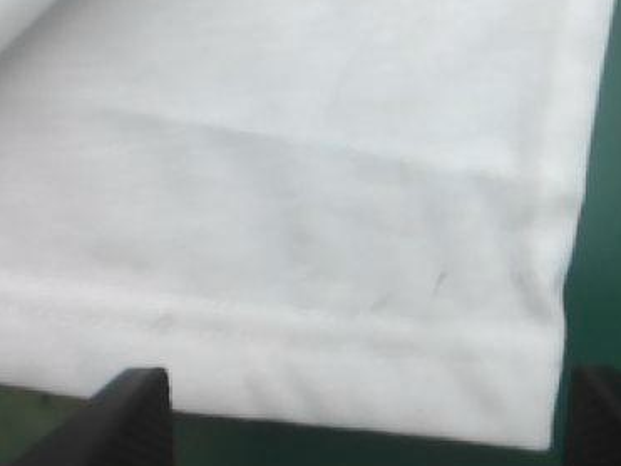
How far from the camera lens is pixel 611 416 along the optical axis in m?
0.098

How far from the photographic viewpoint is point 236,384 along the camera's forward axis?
16.1cm

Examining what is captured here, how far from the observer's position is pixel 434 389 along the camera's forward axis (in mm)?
161

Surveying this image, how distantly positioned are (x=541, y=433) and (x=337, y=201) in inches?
2.41

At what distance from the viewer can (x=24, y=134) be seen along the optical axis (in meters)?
0.155

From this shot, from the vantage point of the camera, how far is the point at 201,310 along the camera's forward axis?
0.160 meters

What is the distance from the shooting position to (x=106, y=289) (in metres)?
0.160

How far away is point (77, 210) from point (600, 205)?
9.9cm

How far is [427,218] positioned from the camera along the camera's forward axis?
0.156m

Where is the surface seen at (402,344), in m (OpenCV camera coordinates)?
(0.018, 0.022, 0.159)

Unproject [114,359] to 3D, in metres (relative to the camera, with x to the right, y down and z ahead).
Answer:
(-0.037, 0.024, 0.162)

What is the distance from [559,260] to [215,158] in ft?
0.224

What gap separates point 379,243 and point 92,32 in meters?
0.065

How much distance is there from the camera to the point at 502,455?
165 millimetres

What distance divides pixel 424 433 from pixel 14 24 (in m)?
0.107

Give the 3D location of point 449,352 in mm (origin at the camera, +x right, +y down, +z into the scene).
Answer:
(27, 23, 160)

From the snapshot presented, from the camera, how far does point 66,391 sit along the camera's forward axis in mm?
163
